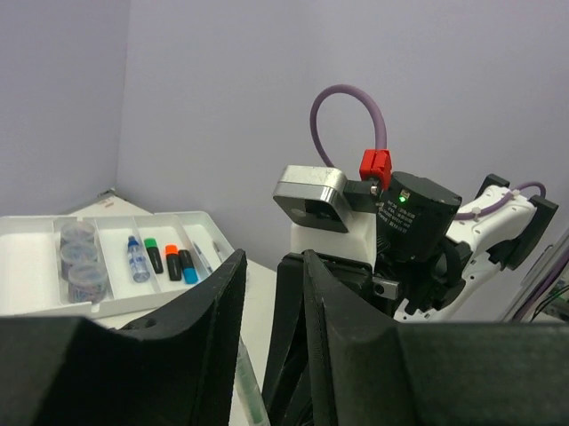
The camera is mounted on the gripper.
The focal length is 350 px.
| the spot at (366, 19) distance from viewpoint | 64.2 centimeters. |
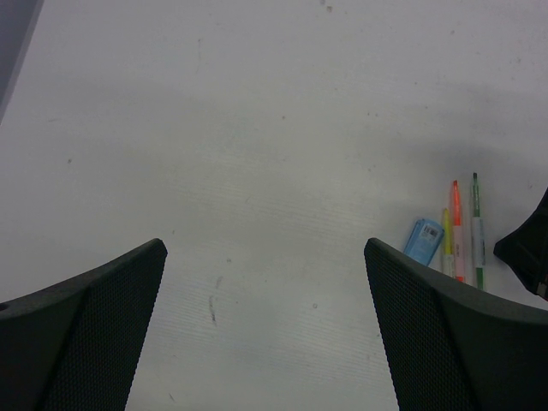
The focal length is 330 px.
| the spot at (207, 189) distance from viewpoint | 33.2 centimeters. |
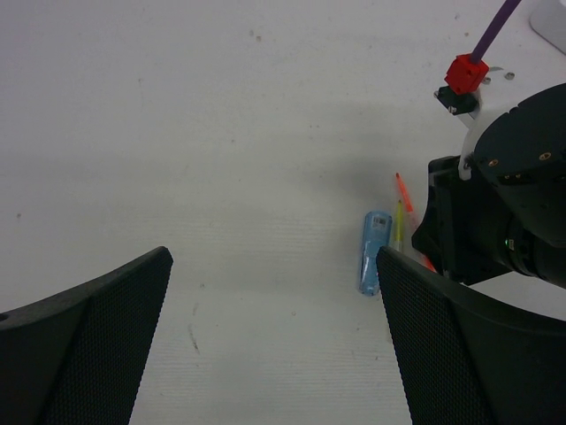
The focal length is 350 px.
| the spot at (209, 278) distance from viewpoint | 33.6 centimeters. |
